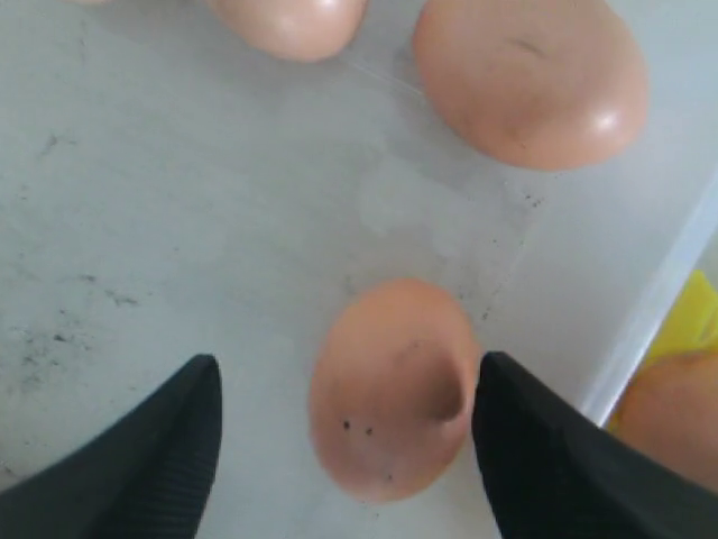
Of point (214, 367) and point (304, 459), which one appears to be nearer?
point (214, 367)

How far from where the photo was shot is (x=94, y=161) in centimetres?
15.3

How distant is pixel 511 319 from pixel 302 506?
0.276 ft

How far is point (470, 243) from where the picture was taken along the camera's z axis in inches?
6.31

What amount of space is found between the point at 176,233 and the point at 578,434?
11.5 centimetres

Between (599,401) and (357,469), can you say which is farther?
(599,401)

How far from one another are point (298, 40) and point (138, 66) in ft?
0.183

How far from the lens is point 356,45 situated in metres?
0.152

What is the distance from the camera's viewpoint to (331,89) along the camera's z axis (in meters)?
0.154

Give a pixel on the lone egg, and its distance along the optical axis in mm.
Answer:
(387, 386), 115 mm

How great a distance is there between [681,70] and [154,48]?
146mm

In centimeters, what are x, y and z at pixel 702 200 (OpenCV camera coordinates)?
(10.0, -1.3, 16.2)

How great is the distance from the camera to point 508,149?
11.9 centimetres

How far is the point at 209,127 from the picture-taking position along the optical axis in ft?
0.504

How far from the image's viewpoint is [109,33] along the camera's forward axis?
5.89 inches

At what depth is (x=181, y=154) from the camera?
154 mm

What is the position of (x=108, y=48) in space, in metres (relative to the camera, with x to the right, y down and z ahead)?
(-0.067, -0.053, 0.150)
